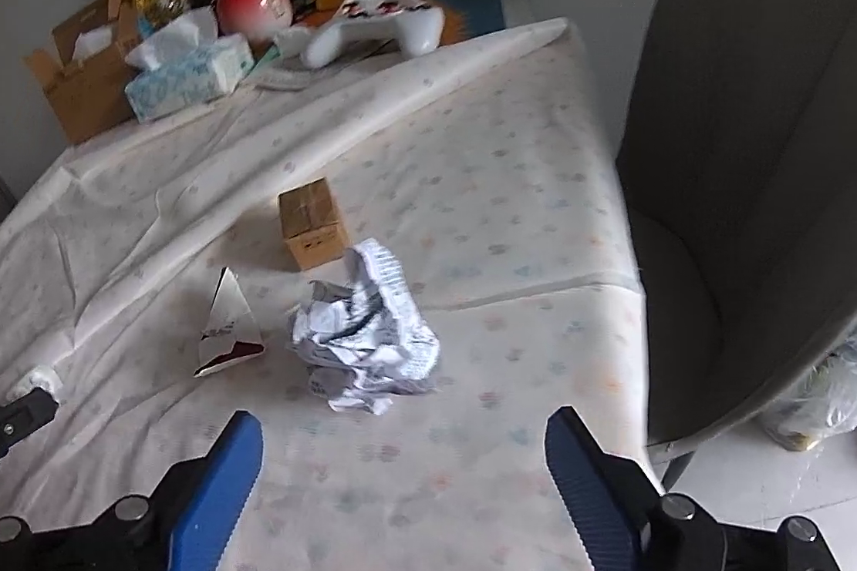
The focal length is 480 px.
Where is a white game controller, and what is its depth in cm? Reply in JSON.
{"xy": [398, 15], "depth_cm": 40.8}
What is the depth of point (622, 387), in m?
0.183
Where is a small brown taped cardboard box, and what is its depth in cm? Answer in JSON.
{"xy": [312, 228], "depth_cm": 24.9}
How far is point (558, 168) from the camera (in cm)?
27.9
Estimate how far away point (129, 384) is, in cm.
24.0
